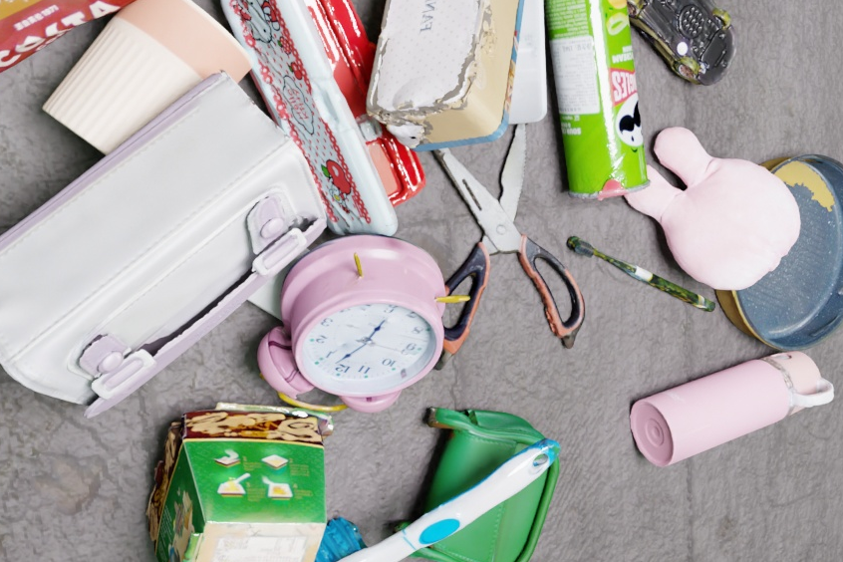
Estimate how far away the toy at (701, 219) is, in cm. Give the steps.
Opposite edges: (646, 168), (792, 248)
Real size across the view ≈ 15.1 cm
Size in pixels = √((792 − 646)² + (248 − 168)²) = 166 px
Focal length ≈ 910 px
Depth = focal length × real size / size in pixels = 910 × 15.1 / 166 = 82.8 cm
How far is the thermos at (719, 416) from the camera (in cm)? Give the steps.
Opposite edges: (633, 439), (819, 372)
Real size across the view ≈ 19.1 cm
Size in pixels = √((819 − 633)² + (439 − 372)²) = 198 px
Depth = focal length × real size / size in pixels = 910 × 19.1 / 198 = 87.8 cm
